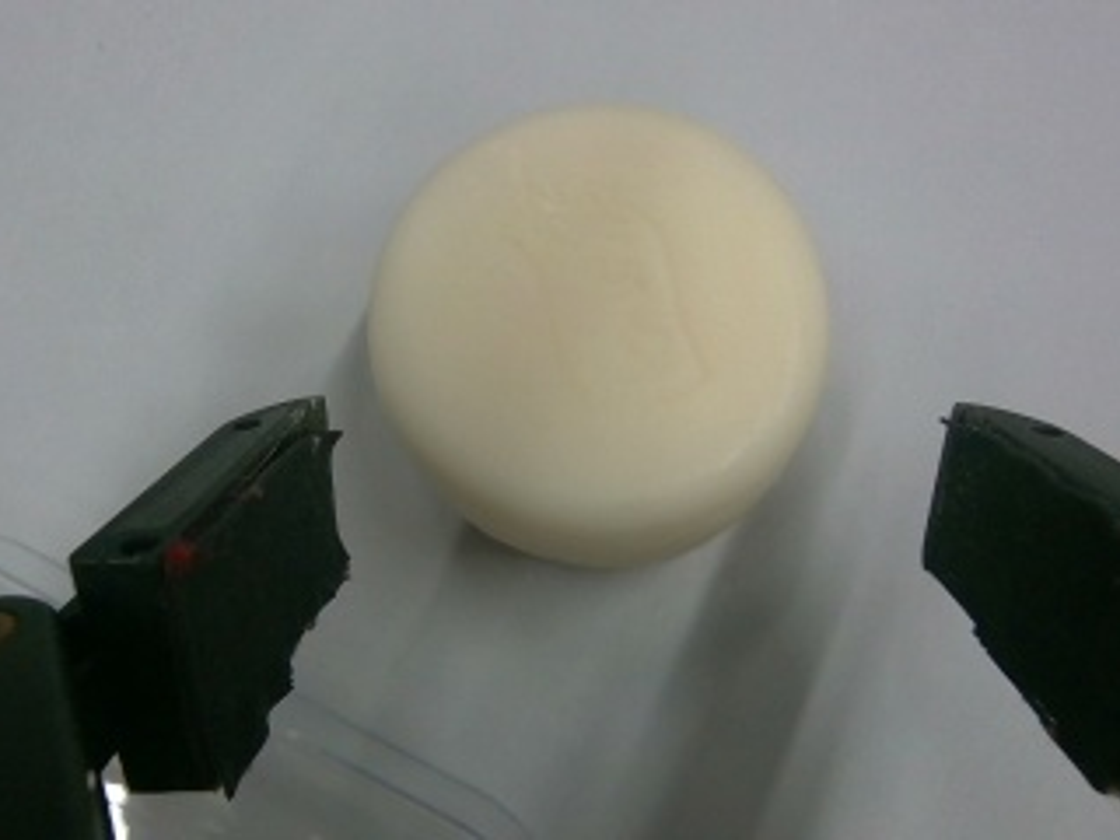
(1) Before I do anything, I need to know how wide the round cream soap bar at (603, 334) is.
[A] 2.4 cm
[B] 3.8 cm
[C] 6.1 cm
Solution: C
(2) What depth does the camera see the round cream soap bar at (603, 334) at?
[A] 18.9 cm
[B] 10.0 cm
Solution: B
